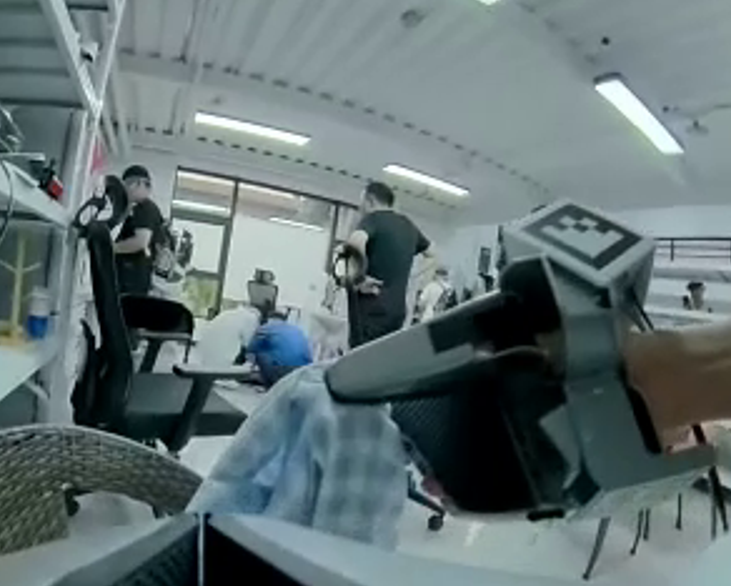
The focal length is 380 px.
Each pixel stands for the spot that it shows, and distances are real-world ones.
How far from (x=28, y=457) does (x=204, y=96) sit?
411.3 centimetres

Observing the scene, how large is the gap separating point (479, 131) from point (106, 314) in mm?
4067

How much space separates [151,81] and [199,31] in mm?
1050

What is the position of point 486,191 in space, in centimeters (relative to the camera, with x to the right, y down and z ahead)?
(162.9, -130.9, 531.7)

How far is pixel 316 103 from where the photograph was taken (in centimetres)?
356.9

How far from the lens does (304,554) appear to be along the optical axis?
7.6 centimetres

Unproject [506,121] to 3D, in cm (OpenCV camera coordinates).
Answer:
(142.3, -159.7, 375.5)

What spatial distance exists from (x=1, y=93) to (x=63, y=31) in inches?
22.31

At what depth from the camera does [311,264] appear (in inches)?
217.33

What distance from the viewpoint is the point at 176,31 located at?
8.165ft

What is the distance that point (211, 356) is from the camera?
2.92 meters

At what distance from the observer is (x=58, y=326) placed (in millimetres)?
1002

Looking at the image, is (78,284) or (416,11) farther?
(416,11)

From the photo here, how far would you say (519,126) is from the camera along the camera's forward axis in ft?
12.52

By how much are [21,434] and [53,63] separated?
3.445 feet

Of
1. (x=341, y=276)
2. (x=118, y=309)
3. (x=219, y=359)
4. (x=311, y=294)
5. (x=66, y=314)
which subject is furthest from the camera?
(x=311, y=294)

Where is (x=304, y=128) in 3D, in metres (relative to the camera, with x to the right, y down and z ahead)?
(-0.591, -1.872, 4.229)

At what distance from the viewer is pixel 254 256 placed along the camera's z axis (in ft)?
16.68

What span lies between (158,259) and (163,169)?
9.428 ft

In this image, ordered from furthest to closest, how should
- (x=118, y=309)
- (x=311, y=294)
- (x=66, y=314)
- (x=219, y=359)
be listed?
(x=311, y=294) → (x=219, y=359) → (x=66, y=314) → (x=118, y=309)

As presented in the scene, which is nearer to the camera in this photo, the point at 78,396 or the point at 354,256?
the point at 78,396

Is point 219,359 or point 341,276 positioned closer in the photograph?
point 341,276

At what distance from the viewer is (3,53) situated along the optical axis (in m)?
0.62
